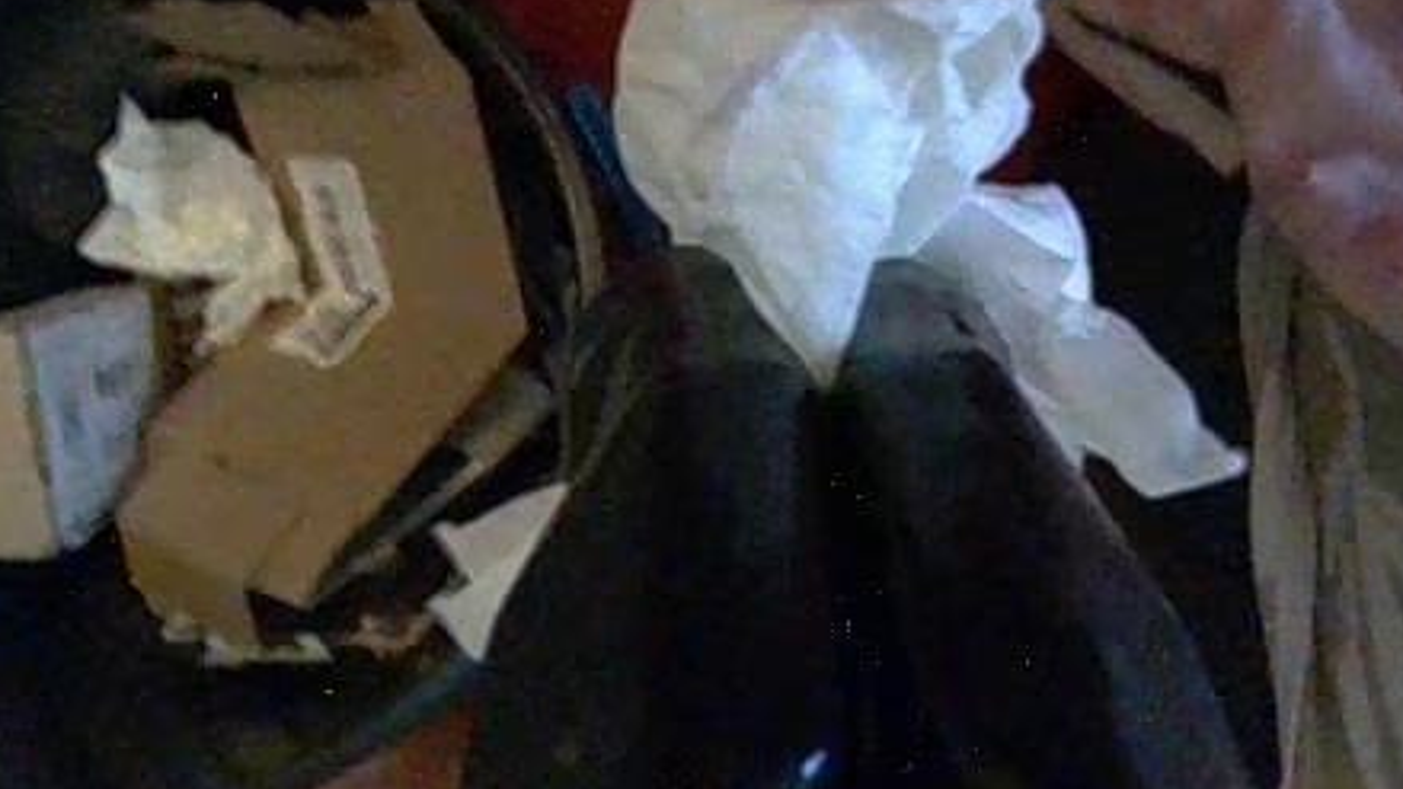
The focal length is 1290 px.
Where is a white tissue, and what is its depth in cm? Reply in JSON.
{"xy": [190, 212], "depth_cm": 53.8}
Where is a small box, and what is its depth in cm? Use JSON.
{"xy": [27, 397], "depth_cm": 46.7}
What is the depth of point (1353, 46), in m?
0.258
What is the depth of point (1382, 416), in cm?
32.8
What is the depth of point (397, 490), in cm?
46.1
